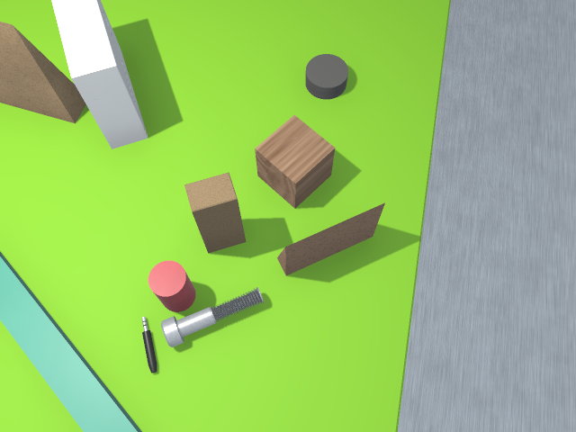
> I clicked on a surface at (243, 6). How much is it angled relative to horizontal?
~0°
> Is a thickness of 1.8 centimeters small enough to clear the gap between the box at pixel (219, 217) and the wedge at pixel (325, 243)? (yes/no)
yes
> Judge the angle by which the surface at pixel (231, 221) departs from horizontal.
~90°
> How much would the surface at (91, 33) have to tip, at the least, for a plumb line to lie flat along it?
~90°
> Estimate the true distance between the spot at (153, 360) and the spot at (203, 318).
~5.7 centimeters
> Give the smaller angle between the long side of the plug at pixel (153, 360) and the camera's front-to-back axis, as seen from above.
~16°
